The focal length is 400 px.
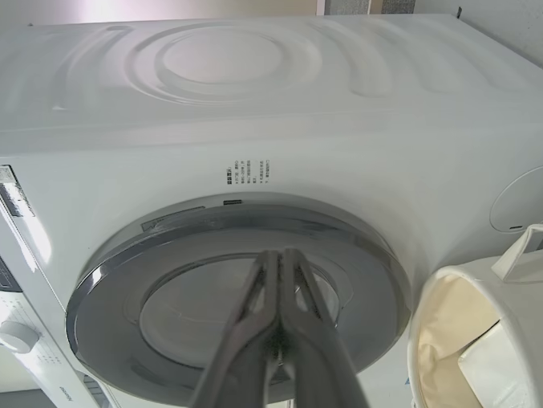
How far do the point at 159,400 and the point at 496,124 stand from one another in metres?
0.658

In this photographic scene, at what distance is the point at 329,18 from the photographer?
72.3 centimetres

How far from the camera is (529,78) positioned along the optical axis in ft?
1.746

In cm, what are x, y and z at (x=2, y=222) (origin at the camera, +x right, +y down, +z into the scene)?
(-30.2, 2.0, 44.6)

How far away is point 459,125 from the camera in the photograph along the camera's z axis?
1.413 feet

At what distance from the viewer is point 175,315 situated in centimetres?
59.1

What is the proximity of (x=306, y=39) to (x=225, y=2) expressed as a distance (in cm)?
69.5

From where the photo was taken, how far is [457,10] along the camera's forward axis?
0.781m

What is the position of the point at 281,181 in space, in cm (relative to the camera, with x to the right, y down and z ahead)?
(1.0, -2.4, 43.9)

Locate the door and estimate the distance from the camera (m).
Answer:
(107, 292), 0.479 m

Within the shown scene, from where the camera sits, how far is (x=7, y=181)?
40.3 cm

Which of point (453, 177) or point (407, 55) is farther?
point (407, 55)

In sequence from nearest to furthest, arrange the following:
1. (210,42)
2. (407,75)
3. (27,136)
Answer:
(27,136)
(407,75)
(210,42)

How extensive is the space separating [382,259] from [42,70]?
0.515m

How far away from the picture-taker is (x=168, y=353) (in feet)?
2.132

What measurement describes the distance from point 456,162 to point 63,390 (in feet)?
2.501

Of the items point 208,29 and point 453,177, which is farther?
point 208,29

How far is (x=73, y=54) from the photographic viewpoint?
57.9cm
